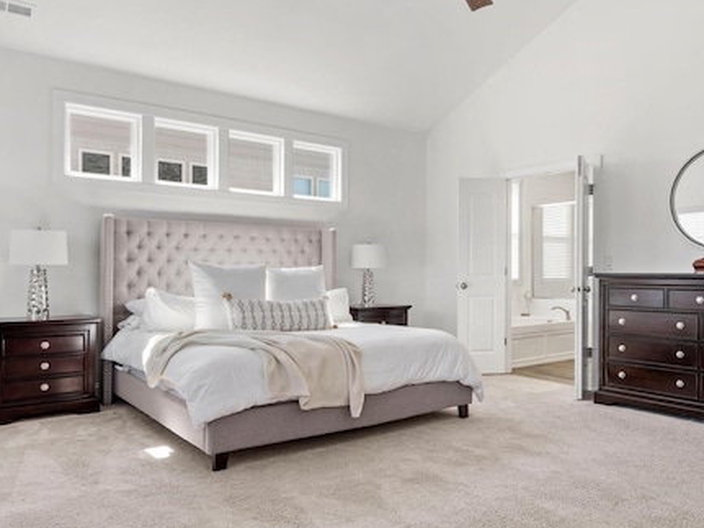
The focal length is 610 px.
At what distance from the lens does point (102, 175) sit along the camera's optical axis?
17.5 ft

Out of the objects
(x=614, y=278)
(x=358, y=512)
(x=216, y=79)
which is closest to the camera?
(x=358, y=512)

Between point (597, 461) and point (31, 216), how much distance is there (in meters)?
4.46

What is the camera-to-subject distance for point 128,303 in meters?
5.12

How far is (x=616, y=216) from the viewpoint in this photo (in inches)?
207

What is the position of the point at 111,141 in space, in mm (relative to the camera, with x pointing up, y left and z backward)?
(1091, 2133, -5585)

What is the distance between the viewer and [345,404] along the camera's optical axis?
12.1 feet

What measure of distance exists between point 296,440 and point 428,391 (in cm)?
97

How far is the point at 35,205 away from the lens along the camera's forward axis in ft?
16.2

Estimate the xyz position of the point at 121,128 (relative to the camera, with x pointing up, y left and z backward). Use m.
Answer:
(1.21, 2.05, -5.59)

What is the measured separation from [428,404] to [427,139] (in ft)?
13.2

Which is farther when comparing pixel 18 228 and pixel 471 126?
pixel 471 126

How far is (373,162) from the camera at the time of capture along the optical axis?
6876 millimetres

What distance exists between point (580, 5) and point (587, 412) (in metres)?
3.71

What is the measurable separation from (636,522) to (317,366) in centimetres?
185

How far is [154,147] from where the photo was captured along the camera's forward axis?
18.1 ft

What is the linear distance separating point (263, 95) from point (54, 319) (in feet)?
9.27

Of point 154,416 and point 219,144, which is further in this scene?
point 219,144

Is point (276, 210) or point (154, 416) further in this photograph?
point (276, 210)

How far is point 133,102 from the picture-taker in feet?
17.7

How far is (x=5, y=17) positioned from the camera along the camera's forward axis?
4516mm

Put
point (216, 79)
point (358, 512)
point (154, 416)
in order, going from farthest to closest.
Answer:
1. point (216, 79)
2. point (154, 416)
3. point (358, 512)

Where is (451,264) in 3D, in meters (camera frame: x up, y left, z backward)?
(0.00, -1.15, -6.91)
